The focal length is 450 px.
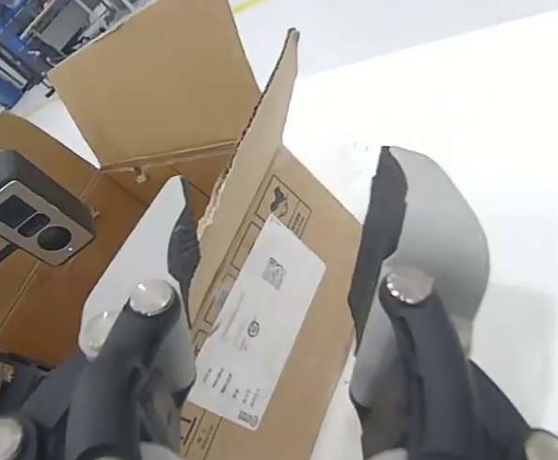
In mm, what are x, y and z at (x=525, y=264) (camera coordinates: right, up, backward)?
(177, -27, -326)

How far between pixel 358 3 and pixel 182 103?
6.165 feet

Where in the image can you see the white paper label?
(253, 293)

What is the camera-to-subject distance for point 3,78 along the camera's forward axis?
594.4 cm

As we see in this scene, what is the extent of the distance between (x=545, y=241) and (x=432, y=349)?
0.992 feet

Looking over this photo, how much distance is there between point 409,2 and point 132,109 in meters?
1.651

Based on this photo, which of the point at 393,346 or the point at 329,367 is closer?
the point at 393,346

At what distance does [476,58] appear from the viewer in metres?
0.454

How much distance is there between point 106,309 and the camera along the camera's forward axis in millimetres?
89

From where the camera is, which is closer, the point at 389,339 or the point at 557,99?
the point at 389,339

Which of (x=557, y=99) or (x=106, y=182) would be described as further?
(x=106, y=182)

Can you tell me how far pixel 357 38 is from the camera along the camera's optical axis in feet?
5.948

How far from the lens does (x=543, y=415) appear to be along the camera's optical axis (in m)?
0.275

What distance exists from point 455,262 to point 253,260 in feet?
0.721

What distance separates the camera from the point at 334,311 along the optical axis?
1.210ft

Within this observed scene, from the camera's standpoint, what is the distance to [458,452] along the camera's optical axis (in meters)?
0.064

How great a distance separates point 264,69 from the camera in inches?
86.10

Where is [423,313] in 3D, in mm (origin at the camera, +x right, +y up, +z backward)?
(24, -14, -76)
